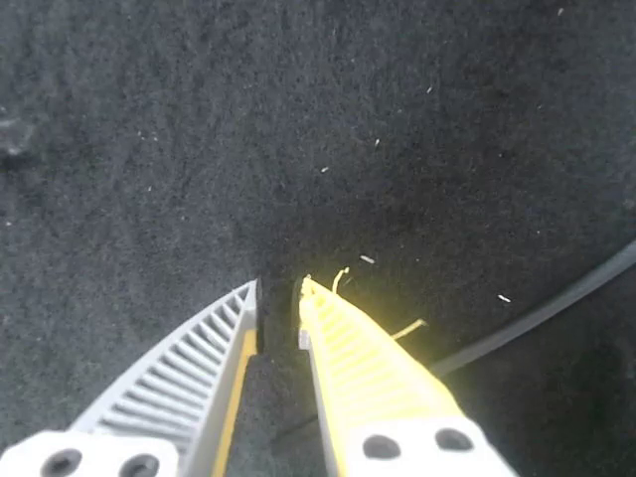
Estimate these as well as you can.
Question: Any idea how far the point at (x=526, y=349) is from the point at (x=45, y=242)? Report lengths in cm. Number only.
Answer: 14.1

Question: Find the distance between the point at (x=45, y=242) and the camera. Report lengths in cm. Number only.
Answer: 13.1

Question: What depth does the camera see the point at (x=299, y=297) at? Report lengths in cm. Number only.
Answer: 12.9

Question: What's the depth of the point at (x=526, y=349) in this frame? Report lengths in cm. Number only.
Answer: 12.9

Question: What's the distance to the point at (x=599, y=418) from the camera position? Report lengths in cm. Number only.
Answer: 12.9

Question: What's the camera's distance to the point at (x=333, y=306)? Report lengths in cm. Number only.
Answer: 11.2

